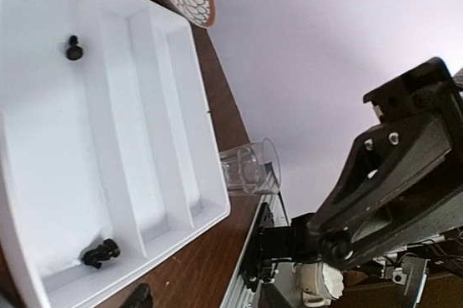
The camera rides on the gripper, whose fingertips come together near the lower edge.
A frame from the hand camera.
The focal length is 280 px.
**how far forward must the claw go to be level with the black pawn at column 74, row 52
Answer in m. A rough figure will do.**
0.17 meters ahead.

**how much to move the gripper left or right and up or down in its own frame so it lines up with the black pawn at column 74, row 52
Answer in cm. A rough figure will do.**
Move the gripper 12 centimeters left and 8 centimeters up.

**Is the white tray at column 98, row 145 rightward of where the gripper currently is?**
no

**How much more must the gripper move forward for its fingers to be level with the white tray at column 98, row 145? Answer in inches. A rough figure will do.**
I'd say 6 inches.

